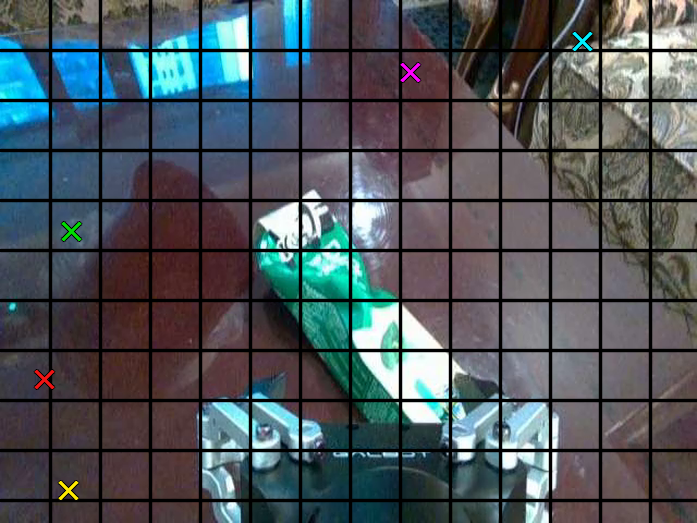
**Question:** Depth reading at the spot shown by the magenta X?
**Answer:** 48 cm

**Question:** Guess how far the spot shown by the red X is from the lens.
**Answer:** 23 cm

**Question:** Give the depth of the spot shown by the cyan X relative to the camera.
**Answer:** 74 cm

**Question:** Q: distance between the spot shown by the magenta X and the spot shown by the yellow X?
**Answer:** 47 cm

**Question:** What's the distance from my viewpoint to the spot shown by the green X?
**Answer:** 30 cm

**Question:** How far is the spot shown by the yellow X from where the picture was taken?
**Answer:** 20 cm

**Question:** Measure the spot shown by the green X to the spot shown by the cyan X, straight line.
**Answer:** 91 cm

